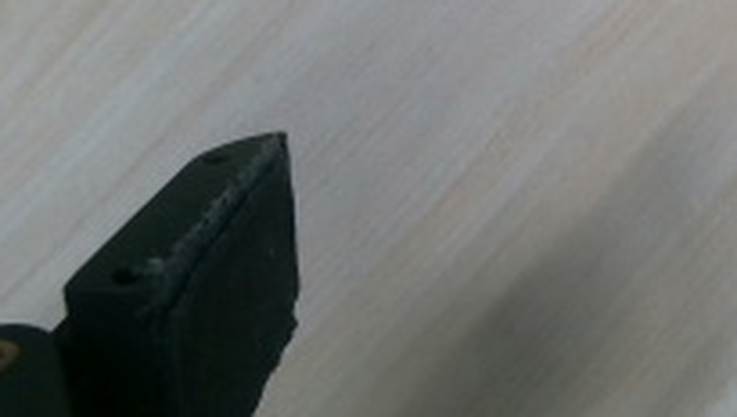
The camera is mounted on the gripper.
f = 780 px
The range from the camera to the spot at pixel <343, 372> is 14.4 cm.
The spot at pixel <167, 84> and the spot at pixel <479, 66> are 6.0 cm apart.
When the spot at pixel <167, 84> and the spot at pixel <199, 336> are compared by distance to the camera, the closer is the spot at pixel <199, 336>.
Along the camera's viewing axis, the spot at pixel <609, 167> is 14.2 cm out.
